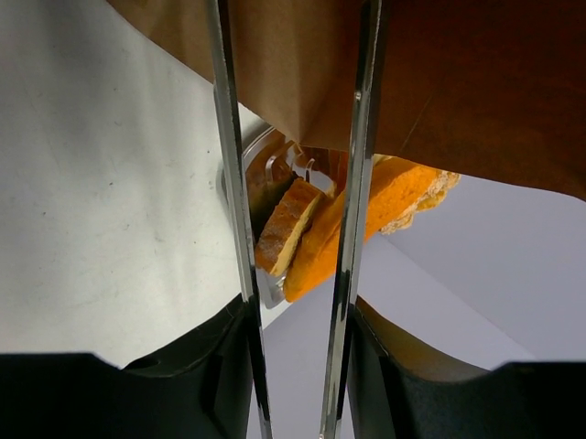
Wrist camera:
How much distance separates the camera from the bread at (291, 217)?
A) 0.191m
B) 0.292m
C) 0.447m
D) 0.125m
B)
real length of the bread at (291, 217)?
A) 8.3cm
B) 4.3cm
A)
